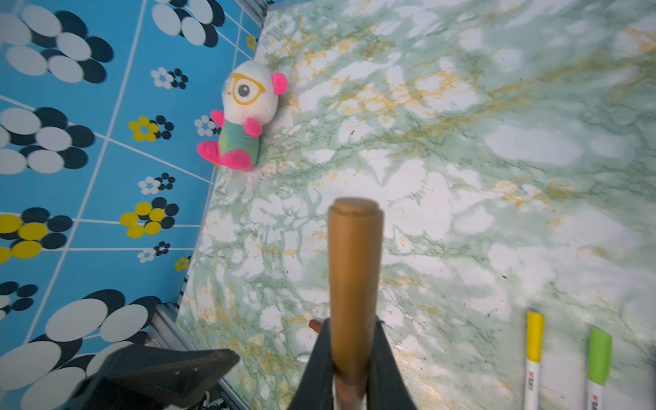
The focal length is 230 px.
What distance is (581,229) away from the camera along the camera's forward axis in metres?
0.220

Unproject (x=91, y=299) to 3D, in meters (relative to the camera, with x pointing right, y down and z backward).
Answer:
(-0.498, 0.182, -0.445)

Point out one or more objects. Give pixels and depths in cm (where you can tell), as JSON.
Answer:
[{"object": "plush toy", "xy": [244, 117], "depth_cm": 40.9}, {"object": "tan pen", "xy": [353, 277]}]

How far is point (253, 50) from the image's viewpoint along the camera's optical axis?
1.976ft

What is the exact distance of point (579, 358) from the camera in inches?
8.11

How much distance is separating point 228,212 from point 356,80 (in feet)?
1.157

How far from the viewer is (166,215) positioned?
1.697ft

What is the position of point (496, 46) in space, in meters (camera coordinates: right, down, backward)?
(0.185, -0.178, -0.284)

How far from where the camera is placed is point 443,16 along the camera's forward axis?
32.5 cm

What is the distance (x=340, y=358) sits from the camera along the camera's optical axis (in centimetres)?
6.6

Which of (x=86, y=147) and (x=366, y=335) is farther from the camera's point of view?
(x=86, y=147)

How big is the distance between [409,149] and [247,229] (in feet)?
1.084

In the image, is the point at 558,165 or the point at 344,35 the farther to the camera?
the point at 344,35

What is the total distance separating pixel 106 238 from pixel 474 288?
636 millimetres

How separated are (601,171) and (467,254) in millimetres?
143

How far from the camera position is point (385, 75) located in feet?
1.158

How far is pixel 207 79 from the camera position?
20.71 inches

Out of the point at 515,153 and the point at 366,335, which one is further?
the point at 515,153
